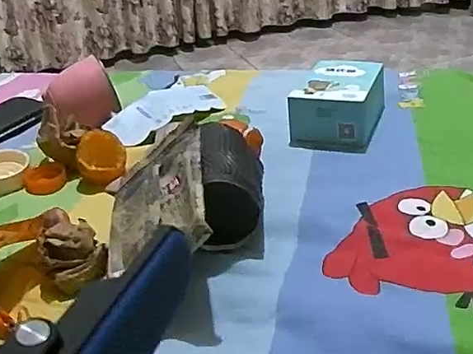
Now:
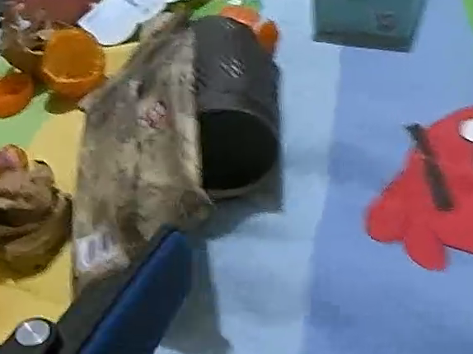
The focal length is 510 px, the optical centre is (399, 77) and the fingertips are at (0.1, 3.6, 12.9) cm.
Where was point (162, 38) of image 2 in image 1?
[176, 136]
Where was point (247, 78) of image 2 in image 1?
[239, 165]
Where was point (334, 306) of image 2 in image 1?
[296, 315]
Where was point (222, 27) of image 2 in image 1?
[220, 130]
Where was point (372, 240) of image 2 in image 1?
[326, 277]
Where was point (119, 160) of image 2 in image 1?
[146, 216]
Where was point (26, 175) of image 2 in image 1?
[73, 226]
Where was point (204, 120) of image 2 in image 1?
[208, 188]
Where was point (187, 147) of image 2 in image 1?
[197, 201]
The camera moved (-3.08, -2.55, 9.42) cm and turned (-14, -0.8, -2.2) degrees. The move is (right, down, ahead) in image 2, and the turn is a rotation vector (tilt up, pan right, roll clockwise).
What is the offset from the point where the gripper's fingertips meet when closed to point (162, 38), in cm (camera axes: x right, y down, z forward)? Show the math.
Same point in image 1: (176, 136)
Lens distortion: too large to triangulate
Estimated depth ≈ 22.8 cm
Right of the camera ≈ -11.5 cm
Down from the camera ≈ -1.9 cm
Offset = (right, down, depth) - fingertips = (-11.5, -1.9, 22.8) - (0.1, 3.6, 12.9) = (-11.6, -5.5, 9.9) cm
Would the fingertips close on that exact spot? no
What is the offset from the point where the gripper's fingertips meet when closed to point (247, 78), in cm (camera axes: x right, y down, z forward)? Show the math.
Same point in image 1: (239, 165)
Lens distortion: too large to triangulate
Estimated depth ≈ 22.4 cm
Right of the camera ≈ -6.9 cm
Down from the camera ≈ 0.0 cm
Offset = (right, down, depth) - fingertips = (-6.9, 0.0, 22.4) - (0.1, 3.6, 12.9) = (-7.0, -3.6, 9.5) cm
Would the fingertips close on that exact spot? no
